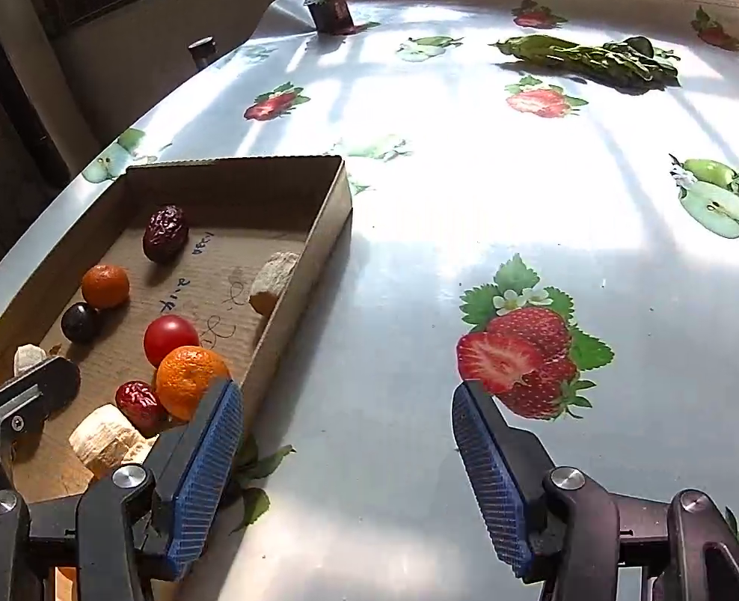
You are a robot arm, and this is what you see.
(1) What's the distance from my viewpoint to the spot at (306, 94), in cm?
Solution: Approx. 44.1 centimeters
(2) What's the distance from my viewpoint to the spot at (231, 207), in cm?
Solution: Approx. 32.1 centimeters
(3) What's the distance from my viewpoint to the spot at (669, 490), in cm?
Solution: Approx. 14.7 centimeters
(4) What's the distance from my viewpoint to the spot at (636, 224), in cm?
Solution: Approx. 24.2 centimeters
(5) What's the distance from my viewpoint to the spot at (316, 272), in cm?
Solution: Approx. 25.1 centimeters
(6) What's the distance from my viewpoint to the spot at (292, 280), in cm?
Solution: Approx. 21.6 centimeters
(7) Is it more than 30 centimeters from the camera to the spot at (292, 549)?
Solution: No
